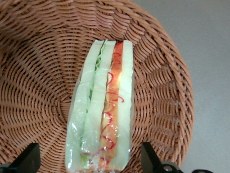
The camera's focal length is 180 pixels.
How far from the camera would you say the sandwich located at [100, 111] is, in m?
0.143 metres, roughly.
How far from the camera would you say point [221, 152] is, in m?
0.265 metres, roughly.
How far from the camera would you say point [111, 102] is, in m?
0.149 metres, roughly.
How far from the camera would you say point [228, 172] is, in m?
0.269 metres, roughly.
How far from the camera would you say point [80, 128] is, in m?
0.133 metres, roughly.
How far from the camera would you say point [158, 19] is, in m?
0.235 metres, roughly.
